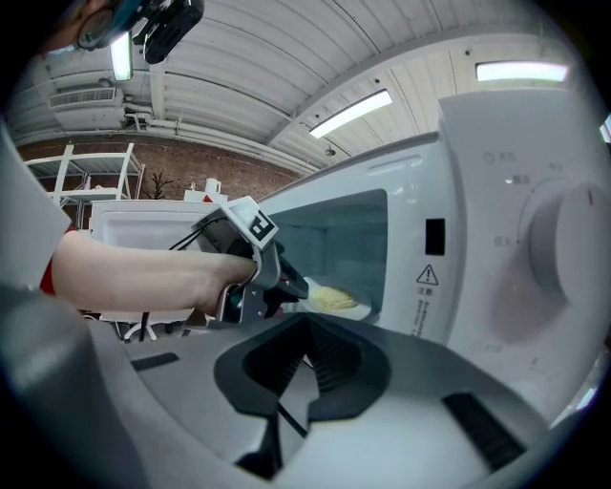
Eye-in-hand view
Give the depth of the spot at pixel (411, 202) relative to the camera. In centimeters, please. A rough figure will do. 7
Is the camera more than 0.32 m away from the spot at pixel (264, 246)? no
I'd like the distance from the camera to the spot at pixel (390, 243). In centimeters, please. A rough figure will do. 9
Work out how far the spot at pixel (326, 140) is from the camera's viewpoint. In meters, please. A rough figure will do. 2.37
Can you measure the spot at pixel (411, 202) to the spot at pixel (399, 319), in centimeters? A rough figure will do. 7
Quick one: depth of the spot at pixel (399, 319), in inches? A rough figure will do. 3
